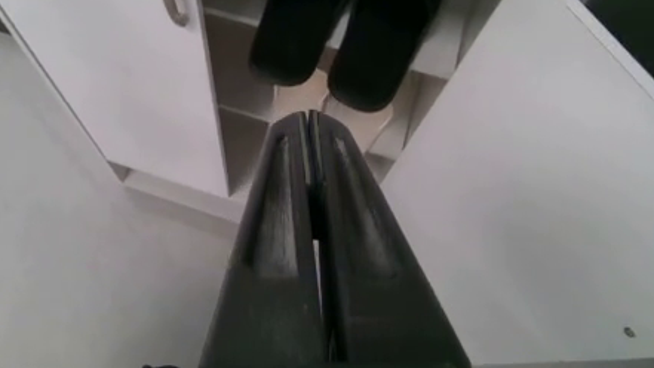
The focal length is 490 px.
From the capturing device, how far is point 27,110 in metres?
1.14

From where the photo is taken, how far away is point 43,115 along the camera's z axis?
1135 millimetres

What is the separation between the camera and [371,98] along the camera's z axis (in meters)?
0.57

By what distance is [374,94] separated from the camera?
1.876 ft

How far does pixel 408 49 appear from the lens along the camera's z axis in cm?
56.4

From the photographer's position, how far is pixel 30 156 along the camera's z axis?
110.7cm

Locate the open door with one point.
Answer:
(558, 199)

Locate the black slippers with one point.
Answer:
(381,34)
